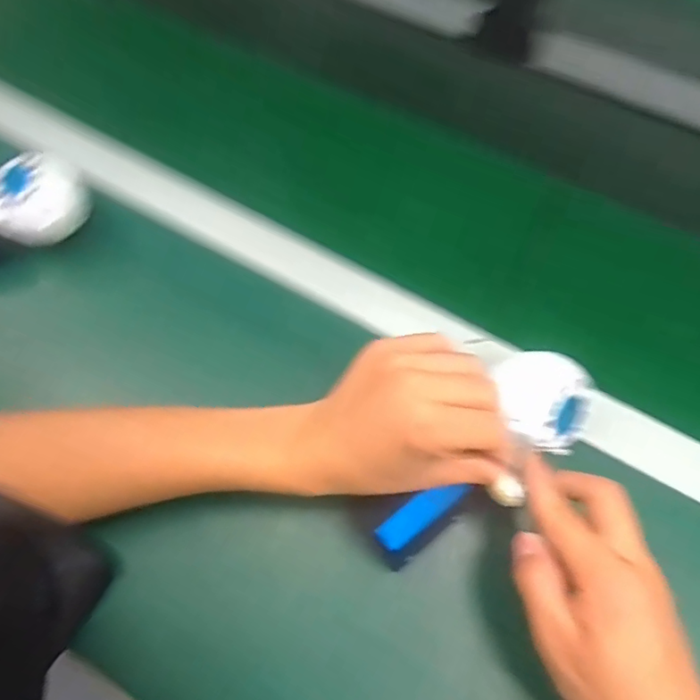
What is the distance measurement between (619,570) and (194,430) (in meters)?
0.245

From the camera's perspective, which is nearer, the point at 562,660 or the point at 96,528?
the point at 562,660

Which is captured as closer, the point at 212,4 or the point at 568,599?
the point at 568,599

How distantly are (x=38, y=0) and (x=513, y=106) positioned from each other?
109.2 centimetres

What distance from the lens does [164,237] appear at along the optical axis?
1.704 feet

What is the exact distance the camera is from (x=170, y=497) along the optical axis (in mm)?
331

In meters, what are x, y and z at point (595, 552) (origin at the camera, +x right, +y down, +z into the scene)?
(0.126, 0.104, 0.270)

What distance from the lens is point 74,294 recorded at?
0.477 metres

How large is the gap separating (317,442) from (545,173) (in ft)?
2.122

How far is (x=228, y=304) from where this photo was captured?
0.638 metres

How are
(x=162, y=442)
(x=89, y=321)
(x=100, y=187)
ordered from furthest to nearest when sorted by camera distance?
(x=89, y=321), (x=100, y=187), (x=162, y=442)

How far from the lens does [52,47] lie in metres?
1.243

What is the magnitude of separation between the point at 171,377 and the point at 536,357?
1.396 ft

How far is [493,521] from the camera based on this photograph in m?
0.364

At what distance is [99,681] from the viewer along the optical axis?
0.339 m

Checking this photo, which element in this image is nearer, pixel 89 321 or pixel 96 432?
pixel 96 432

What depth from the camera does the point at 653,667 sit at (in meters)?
0.243

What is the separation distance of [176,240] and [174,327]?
0.332 ft

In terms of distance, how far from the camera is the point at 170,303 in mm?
570

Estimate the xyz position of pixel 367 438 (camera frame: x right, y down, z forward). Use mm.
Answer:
(9, 48, 284)

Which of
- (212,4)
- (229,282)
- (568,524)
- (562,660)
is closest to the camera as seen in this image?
(562,660)

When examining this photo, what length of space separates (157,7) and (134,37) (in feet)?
0.462

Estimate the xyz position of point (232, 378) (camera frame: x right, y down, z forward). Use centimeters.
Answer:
(-15.2, 3.8, 68.6)
